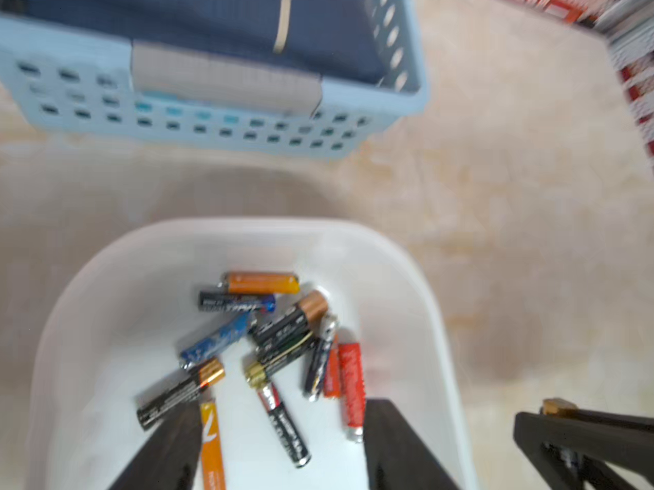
1. Compute the x-y correction (end-effector frame, no approach) needed to point the gripper at the blue basket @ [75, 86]. Measure in m. Round it. Return JSON. Count right and up as positive.
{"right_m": -0.09, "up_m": 0.07}
2. Would you say the grey battery @ [329, 324] is less than 0.2 meters from the gripper's fingertips? Return JSON.
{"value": true}
3. Tell me how much farther the gripper must advance to line up with the blue basket. Measure in m. Round it. Return JSON.
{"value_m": 0.10}
4. Does the pale-tipped battery @ [209, 347] appear on the right-hand side relative to the gripper? Return JSON.
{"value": false}
